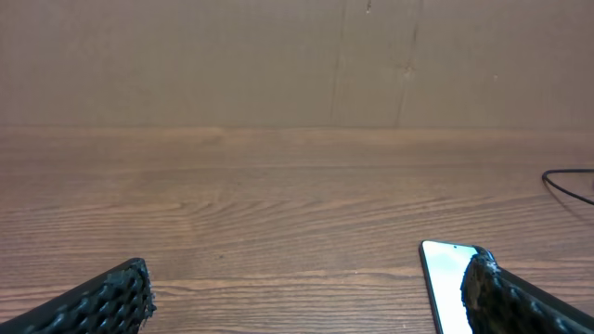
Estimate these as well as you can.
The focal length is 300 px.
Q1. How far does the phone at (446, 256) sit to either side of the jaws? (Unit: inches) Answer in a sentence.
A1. I need to move sideways to line up with the phone at (446, 256), and the move is 6 in to the right.

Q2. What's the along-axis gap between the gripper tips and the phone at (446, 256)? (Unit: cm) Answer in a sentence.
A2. Along where the gripper points, the separation between its tips and the phone at (446, 256) is 18 cm.

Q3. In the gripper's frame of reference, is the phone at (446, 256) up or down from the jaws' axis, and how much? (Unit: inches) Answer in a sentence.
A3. The up/down move of the end effector in its own frame that lines it up with the phone at (446, 256) is 6 in down.

